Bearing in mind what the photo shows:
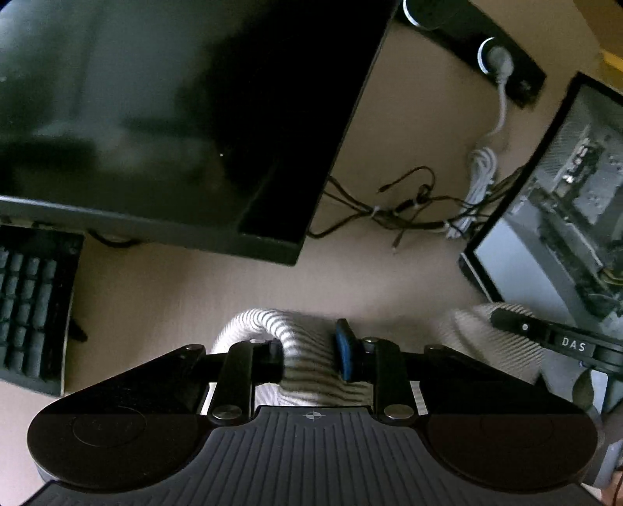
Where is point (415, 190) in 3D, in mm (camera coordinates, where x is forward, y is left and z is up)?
(429, -163, 104)

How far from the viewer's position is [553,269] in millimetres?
343

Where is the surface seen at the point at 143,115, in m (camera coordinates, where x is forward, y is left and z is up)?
(0.126, 0.091, 0.077)

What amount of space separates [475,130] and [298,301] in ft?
1.243

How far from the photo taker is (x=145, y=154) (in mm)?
140

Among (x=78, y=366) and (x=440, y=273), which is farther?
(x=440, y=273)

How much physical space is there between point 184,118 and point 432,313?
1.177ft

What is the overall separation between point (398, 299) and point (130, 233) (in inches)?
12.17

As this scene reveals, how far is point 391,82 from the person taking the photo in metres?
0.319

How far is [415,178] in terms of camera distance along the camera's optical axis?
16.40 inches

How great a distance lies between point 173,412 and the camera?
0.184 ft

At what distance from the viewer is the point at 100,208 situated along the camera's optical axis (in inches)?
5.96

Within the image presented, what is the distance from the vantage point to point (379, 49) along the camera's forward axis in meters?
0.126

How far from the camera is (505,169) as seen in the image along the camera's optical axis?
0.436m

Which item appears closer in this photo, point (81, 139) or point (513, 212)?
point (81, 139)

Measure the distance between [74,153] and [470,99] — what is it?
470 mm

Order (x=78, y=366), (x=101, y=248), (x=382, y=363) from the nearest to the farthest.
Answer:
(x=382, y=363), (x=78, y=366), (x=101, y=248)

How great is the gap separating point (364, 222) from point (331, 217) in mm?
59

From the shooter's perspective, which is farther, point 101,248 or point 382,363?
point 101,248

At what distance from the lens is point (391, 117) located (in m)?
0.354

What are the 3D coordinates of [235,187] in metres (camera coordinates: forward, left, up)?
(0.164, 0.045, 0.041)

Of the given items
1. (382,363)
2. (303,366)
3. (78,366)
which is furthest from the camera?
(78,366)

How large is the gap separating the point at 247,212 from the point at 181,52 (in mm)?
104
